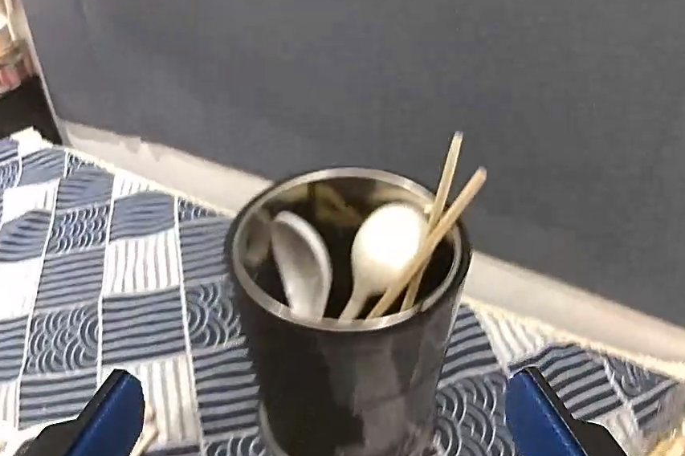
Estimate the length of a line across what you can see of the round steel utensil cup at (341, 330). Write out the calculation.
Actual size ≈ 9.2 cm
Edge pixels: (248, 349), (456, 307)
Apparent size = √((456 - 248)² + (349 - 307)²) = 212 px
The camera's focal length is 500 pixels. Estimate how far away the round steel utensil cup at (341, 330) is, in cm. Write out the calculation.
Depth = focal length · actual size / apparent size = 500 · 9.2 / 212 = 21.7 cm
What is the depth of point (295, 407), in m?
0.23
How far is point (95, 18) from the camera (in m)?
0.50
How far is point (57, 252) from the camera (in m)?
0.45
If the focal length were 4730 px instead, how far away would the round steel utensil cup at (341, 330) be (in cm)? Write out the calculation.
Depth = focal length · actual size / apparent size = 4730 · 9.2 / 212 = 205.3 cm
